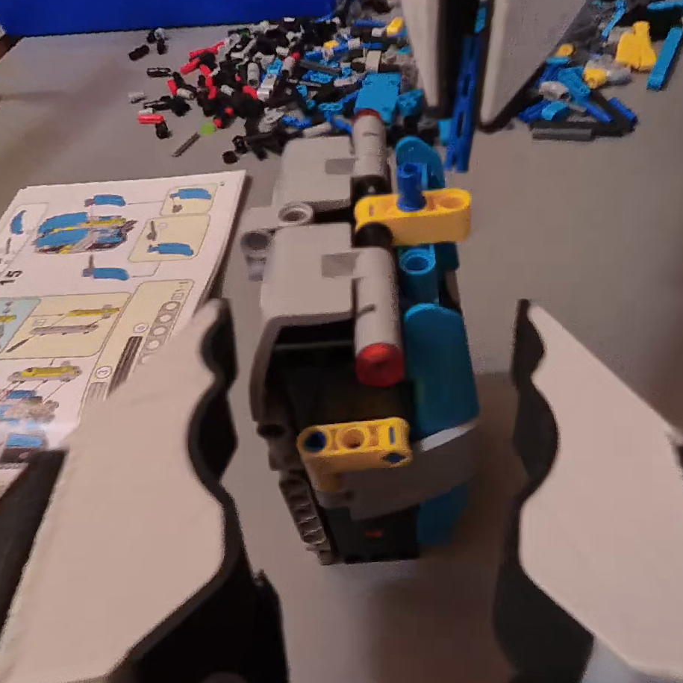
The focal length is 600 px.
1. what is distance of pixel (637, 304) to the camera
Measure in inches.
9 inches.
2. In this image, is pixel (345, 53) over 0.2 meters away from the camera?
Yes.
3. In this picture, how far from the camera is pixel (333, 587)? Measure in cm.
18 centimeters.
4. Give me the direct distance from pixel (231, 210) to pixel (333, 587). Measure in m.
0.20 meters.
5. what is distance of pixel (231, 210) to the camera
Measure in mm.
313 millimeters.
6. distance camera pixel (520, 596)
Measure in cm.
7 centimeters.
